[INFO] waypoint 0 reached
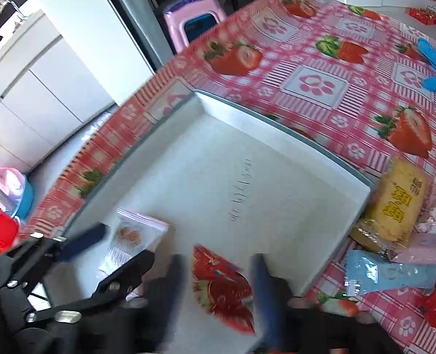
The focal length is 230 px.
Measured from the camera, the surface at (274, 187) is 20 centimeters away.
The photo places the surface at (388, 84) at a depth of 22 centimeters.
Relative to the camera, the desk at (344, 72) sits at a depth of 25 centimeters.
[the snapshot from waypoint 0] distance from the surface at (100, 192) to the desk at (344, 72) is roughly 33 centimeters
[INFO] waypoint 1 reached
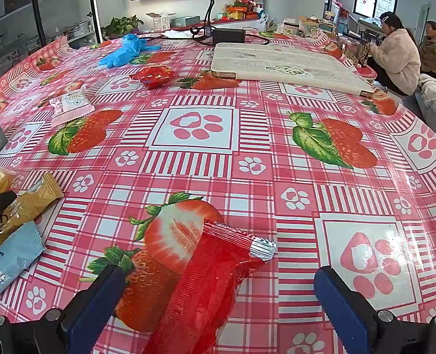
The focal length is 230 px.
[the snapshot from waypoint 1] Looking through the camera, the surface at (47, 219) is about 13 centimeters away.
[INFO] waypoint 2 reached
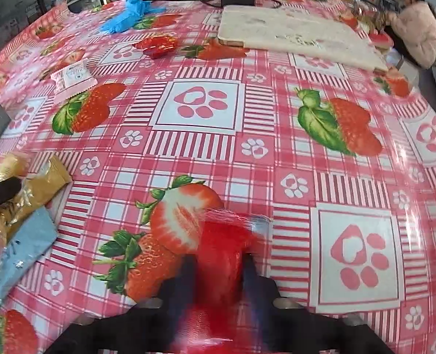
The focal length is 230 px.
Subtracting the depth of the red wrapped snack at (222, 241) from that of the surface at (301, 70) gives 11 centimeters.
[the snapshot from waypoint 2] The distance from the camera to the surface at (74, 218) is 14 centimeters.
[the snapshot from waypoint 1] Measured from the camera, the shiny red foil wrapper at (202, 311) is 8 centimeters away.
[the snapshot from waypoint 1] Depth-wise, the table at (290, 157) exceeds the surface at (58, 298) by 8 centimeters.
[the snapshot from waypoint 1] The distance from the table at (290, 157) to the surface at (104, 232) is 14 centimeters.
